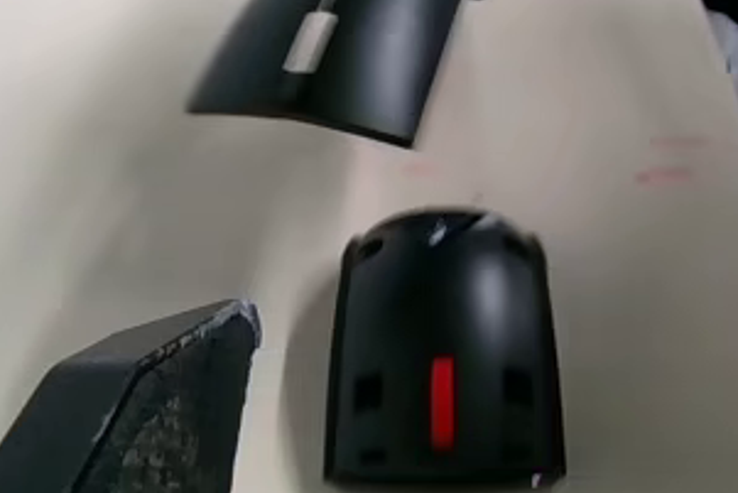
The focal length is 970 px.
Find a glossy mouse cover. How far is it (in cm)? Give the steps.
Pixel: (447, 351)
Endpoints: (332, 349), (555, 349)
Span in the image = 555 - 332 = 223 px
Physical span ≈ 5.8 cm
Depth = focal length · physical span / span in the image = 970 · 5.8 / 223 = 25.2 cm
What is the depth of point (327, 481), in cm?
23.1
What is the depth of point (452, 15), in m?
0.258
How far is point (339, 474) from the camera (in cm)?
22.8
